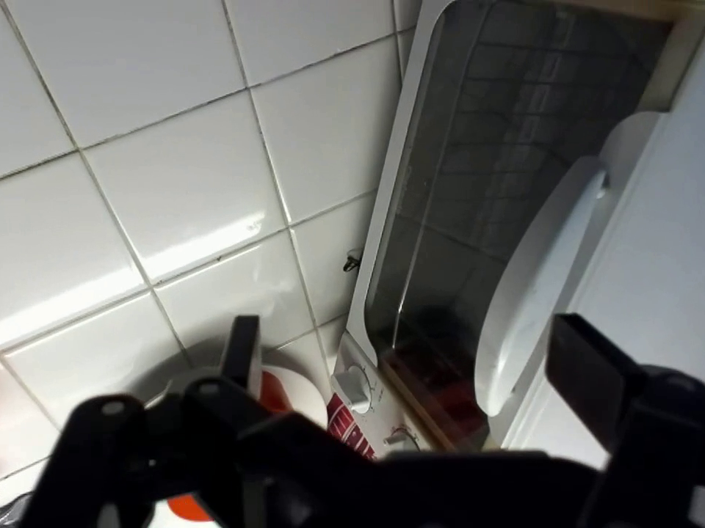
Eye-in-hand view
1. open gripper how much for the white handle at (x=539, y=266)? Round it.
0.03 meters
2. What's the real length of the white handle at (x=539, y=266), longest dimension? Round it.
0.14 meters
